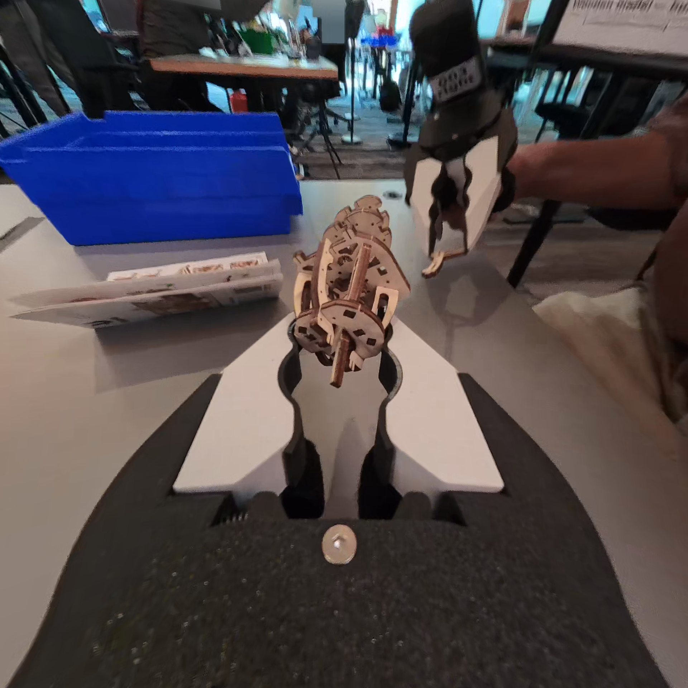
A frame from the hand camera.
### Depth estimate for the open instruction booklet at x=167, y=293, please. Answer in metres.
0.193 metres.

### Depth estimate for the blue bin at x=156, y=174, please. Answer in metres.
0.307 metres.

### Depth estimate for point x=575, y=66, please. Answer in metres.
0.432 metres.

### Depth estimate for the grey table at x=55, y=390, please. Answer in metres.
0.211 metres.

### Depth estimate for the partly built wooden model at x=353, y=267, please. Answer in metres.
0.110 metres.

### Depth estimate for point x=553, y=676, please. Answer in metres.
0.037 metres.

